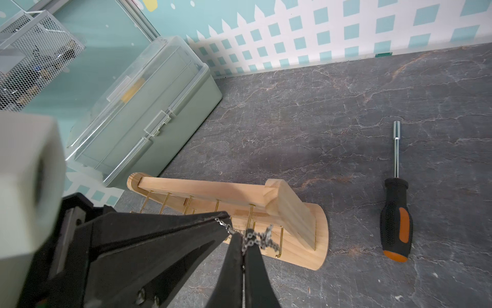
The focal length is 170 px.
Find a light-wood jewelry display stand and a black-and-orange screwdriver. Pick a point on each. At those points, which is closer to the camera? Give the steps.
Light-wood jewelry display stand: at (258, 207), depth ≈ 14.9 cm
Black-and-orange screwdriver: at (395, 219), depth ≈ 21.5 cm
Comparison: 14.9 < 21.5
Closer: light-wood jewelry display stand
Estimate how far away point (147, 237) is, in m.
0.10
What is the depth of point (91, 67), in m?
0.56
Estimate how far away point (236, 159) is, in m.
0.43
